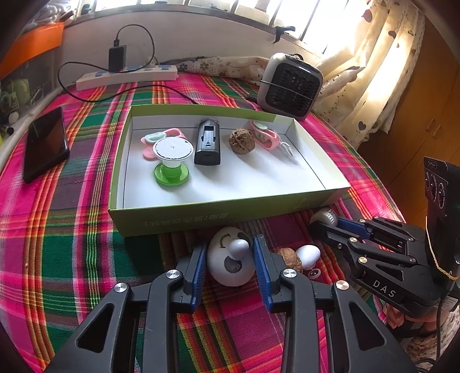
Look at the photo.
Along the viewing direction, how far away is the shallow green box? 4.7 inches.
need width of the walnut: 1.1 inches.
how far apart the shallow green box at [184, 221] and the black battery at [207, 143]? 3.5 inches.
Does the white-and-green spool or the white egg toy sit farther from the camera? The white-and-green spool.
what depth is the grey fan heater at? 11.0 inches.
